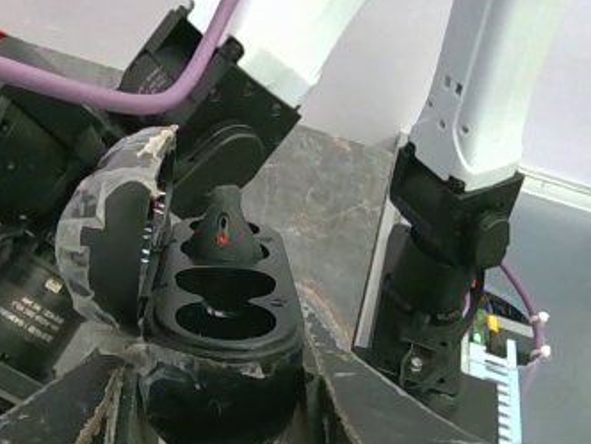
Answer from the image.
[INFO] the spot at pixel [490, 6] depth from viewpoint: 0.412 meters
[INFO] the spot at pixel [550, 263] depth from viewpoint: 0.704 meters
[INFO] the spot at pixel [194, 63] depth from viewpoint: 0.306 meters
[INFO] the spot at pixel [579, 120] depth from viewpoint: 0.801 meters
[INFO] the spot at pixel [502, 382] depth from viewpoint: 0.549 meters
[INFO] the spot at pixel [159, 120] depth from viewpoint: 0.316 meters
